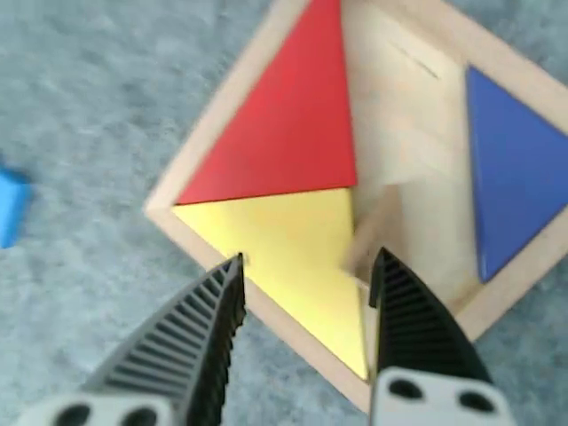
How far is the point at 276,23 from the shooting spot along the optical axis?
0.457 feet

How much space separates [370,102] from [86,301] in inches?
5.84

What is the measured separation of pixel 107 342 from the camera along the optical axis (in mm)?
181

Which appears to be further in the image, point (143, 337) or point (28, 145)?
point (28, 145)

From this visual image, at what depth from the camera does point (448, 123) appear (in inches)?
5.18

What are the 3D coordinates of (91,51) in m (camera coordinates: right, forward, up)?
(-0.077, 0.161, 0.066)

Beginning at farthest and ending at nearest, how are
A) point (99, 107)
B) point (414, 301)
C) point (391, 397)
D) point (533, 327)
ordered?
point (99, 107) → point (533, 327) → point (414, 301) → point (391, 397)

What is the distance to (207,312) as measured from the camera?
101 mm

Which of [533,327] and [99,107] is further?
[99,107]

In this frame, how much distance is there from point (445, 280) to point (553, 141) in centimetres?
5.5

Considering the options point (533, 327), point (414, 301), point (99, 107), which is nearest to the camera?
point (414, 301)

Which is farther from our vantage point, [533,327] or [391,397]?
[533,327]

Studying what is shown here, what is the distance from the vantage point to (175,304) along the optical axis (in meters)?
0.10

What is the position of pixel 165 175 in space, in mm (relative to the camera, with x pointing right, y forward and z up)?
(-47, 159, 17)

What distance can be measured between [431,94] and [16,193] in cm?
17.9

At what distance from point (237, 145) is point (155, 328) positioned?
0.08m

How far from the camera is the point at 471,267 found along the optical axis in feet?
0.44

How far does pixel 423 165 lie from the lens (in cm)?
13.5

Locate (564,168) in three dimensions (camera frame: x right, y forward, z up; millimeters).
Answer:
(86, 123, 15)

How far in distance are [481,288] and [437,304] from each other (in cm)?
4.1

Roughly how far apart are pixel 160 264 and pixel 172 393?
0.313 ft

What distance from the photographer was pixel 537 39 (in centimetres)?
12.0

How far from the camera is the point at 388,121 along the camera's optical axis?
13.7 cm
